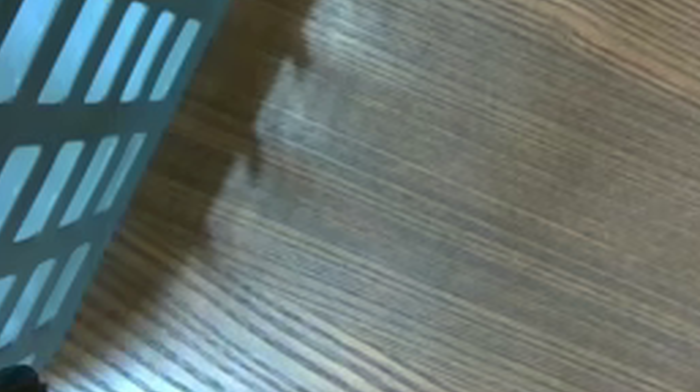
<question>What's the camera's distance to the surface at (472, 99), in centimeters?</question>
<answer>29.8</answer>
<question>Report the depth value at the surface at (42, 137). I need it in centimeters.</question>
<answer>21.2</answer>
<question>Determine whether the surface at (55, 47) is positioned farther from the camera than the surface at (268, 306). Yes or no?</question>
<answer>No.</answer>
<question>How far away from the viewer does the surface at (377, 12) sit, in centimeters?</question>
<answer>30.4</answer>
